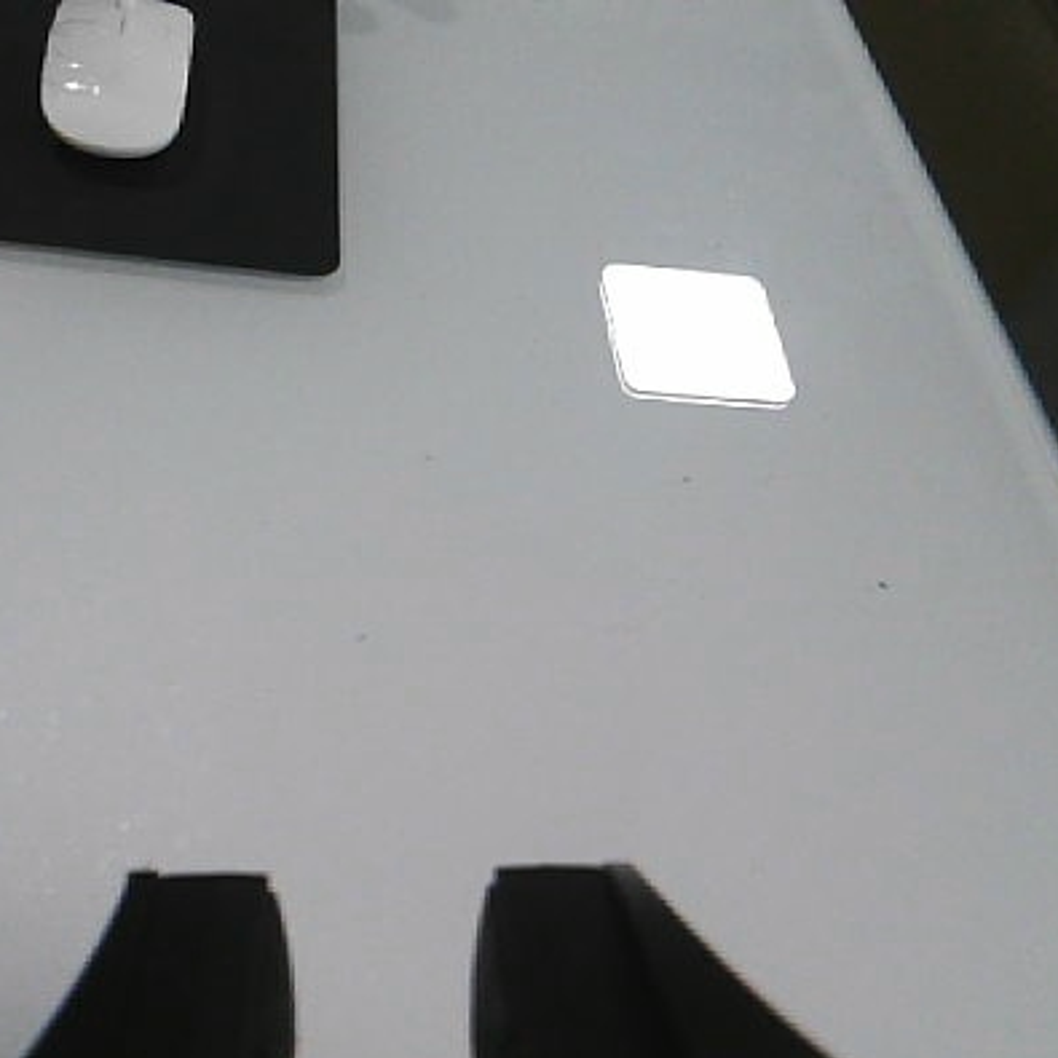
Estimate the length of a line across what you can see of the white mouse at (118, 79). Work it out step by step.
Real size ≈ 5.7 cm
Endpoints: (44, 79), (186, 79)
Apparent size = 186 - 44 = 142 px
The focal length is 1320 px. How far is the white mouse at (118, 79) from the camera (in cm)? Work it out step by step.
Depth = focal length × real size / apparent size = 1320 × 5.7 / 142 = 53.0 cm
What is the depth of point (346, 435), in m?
0.473
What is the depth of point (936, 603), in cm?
47.0
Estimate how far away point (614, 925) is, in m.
0.104
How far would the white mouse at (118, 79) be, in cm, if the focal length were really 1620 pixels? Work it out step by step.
Depth = focal length × real size / apparent size = 1620 × 5.7 / 142 = 65.0 cm
